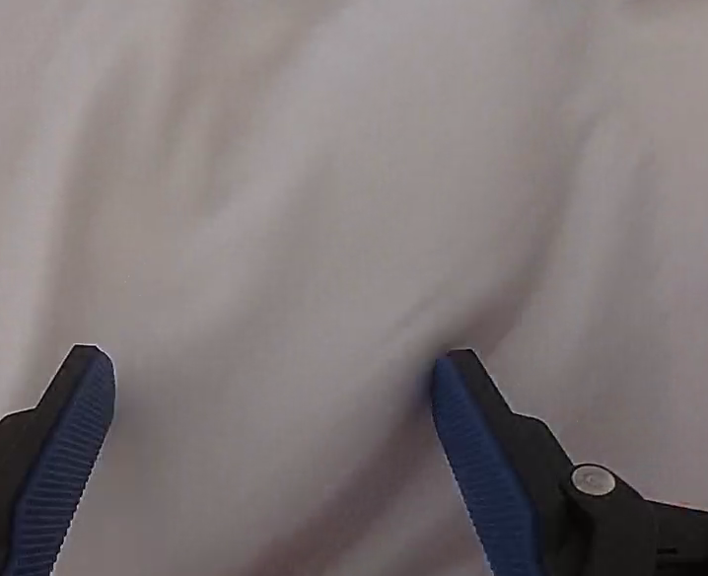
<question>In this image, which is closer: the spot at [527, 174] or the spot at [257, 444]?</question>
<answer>The spot at [257, 444]</answer>
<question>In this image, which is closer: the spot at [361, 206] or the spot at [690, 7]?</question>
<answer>The spot at [361, 206]</answer>
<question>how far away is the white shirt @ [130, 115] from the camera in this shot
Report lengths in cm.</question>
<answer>~14.4 centimeters</answer>
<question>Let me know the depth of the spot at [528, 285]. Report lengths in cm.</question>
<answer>~13.8 centimeters</answer>
